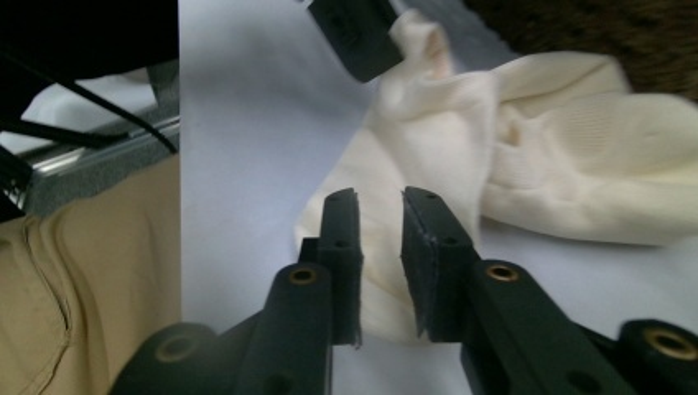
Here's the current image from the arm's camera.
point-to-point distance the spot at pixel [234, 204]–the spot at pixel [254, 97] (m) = 0.076
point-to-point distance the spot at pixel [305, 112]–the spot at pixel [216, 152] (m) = 0.052
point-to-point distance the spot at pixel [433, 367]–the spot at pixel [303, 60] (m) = 0.187
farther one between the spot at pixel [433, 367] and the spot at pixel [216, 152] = spot at pixel [216, 152]
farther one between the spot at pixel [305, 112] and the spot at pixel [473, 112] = spot at pixel [305, 112]
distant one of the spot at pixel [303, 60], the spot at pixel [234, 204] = spot at pixel [303, 60]
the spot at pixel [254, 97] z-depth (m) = 0.210
